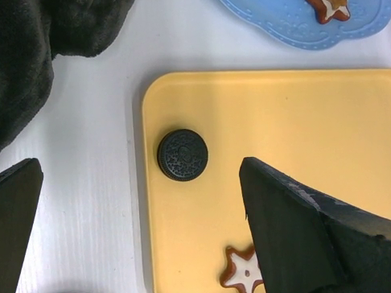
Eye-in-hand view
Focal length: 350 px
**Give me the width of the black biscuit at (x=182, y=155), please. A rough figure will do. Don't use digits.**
five centimetres

